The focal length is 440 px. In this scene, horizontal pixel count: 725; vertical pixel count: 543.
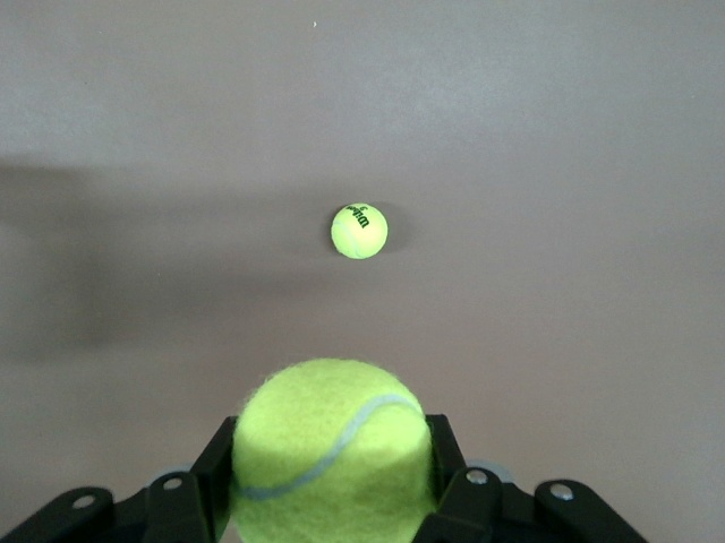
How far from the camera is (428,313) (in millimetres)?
605

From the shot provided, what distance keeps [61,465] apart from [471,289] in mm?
687

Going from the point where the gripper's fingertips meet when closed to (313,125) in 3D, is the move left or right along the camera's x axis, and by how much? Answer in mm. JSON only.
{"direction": "left", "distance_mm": 52}

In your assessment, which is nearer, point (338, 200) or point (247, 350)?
point (338, 200)

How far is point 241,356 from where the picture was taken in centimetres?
62.4

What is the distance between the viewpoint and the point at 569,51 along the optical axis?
0.51m

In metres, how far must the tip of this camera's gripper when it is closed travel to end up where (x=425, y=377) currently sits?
0.49

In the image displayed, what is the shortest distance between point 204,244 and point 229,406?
0.25 meters

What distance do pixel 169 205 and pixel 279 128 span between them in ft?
0.57

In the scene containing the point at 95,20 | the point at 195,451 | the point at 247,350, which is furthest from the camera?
the point at 195,451

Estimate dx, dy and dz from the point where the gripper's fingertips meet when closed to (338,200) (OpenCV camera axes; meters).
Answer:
(-0.024, -0.152, 0.395)

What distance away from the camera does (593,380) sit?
63.6cm

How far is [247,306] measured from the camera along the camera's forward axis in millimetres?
601

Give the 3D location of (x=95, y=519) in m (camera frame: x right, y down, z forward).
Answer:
(-0.063, 0.057, 0.101)

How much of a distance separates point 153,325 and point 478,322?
45.3 centimetres

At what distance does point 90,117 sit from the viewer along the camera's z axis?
0.53 metres

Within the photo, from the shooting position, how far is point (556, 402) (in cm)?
64.6

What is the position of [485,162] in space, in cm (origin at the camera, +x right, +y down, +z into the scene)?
(15.0, -13.8, 54.4)

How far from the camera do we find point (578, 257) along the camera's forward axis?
0.58 metres

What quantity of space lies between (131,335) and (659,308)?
738 millimetres

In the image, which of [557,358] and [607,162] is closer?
[607,162]

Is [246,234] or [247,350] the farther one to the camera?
[247,350]

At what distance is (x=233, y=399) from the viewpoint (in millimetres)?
646

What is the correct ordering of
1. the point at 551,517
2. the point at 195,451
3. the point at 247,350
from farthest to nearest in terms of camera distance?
1. the point at 195,451
2. the point at 247,350
3. the point at 551,517

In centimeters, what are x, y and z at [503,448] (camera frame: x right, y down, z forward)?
(21.3, 27.0, 67.1)

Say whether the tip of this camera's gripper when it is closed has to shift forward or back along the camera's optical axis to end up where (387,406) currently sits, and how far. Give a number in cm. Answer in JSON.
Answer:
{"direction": "back", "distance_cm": 4.0}

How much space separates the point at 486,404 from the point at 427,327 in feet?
0.51
